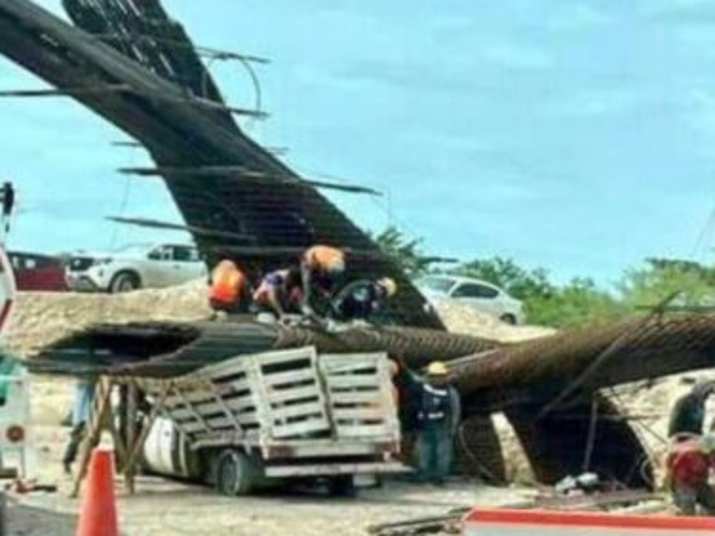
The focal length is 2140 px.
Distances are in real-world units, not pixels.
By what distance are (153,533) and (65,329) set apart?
1917 cm

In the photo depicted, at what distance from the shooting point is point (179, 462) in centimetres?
2516

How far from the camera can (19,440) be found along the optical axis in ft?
50.6

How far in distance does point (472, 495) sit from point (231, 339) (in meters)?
3.71

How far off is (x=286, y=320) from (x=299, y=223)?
5383 millimetres

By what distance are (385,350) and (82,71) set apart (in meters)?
7.53

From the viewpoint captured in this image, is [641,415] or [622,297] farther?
[622,297]

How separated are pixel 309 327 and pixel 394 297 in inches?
202

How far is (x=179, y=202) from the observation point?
32727mm

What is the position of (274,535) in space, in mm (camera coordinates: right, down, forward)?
(-761, 2458, 19666)

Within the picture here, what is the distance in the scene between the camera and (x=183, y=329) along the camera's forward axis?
80.7 ft

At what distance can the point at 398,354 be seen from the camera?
27025 mm

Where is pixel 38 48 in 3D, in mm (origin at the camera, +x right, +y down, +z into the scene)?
(-4624, -3191, 31371)

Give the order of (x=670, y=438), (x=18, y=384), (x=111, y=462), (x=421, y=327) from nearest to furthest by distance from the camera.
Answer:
1. (x=111, y=462)
2. (x=18, y=384)
3. (x=670, y=438)
4. (x=421, y=327)

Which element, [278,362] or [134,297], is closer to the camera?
[278,362]

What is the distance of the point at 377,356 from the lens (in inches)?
971

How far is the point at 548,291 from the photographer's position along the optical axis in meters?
70.6

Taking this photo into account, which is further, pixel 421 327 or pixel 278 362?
pixel 421 327

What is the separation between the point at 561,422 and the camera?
2865cm

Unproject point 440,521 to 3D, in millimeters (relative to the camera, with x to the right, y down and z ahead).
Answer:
(809, 2487, 20870)

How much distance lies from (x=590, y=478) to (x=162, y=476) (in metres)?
5.24

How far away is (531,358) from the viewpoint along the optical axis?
27.5m

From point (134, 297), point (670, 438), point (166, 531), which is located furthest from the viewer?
point (134, 297)
